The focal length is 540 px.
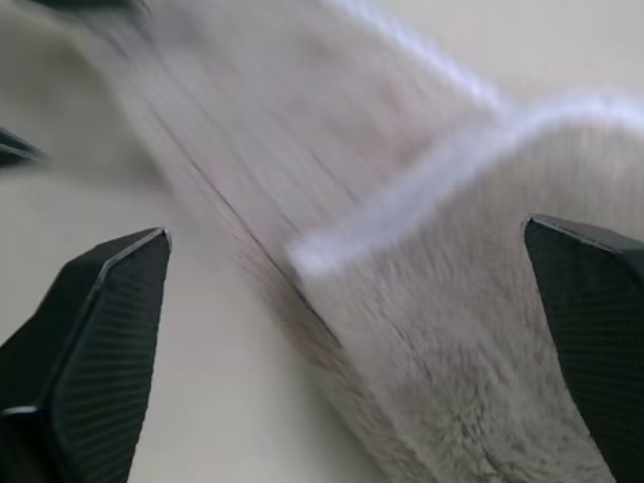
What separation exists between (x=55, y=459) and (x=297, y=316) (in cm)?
9.2

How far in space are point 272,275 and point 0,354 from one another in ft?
0.317

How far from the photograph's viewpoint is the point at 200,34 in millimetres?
214

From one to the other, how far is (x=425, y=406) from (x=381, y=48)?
137mm

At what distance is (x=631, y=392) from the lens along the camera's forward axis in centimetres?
7.3

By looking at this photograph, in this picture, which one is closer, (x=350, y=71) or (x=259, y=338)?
(x=259, y=338)

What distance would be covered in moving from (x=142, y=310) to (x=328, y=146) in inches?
4.33

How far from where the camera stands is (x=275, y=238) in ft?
0.530

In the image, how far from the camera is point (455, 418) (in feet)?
0.418

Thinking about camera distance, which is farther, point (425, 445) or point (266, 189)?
point (266, 189)

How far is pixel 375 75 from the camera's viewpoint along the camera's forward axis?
198 mm

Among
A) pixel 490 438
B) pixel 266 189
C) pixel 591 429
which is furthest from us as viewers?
pixel 266 189

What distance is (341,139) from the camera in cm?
18.2

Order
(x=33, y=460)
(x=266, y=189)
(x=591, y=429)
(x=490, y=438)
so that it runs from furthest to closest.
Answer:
(x=266, y=189)
(x=490, y=438)
(x=591, y=429)
(x=33, y=460)

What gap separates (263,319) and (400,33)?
131mm

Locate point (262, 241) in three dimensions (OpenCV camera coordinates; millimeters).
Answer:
(-18, 0, 161)

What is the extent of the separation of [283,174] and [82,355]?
11.9cm

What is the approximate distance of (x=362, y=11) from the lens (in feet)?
0.720

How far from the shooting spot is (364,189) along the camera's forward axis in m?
0.168

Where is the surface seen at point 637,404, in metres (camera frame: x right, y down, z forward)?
(0.041, 0.021, 0.072)

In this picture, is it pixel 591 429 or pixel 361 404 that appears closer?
pixel 591 429

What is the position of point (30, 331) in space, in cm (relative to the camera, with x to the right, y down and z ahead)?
(-3.5, 1.1, 6.3)

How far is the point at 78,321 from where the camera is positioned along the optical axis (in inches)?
2.50
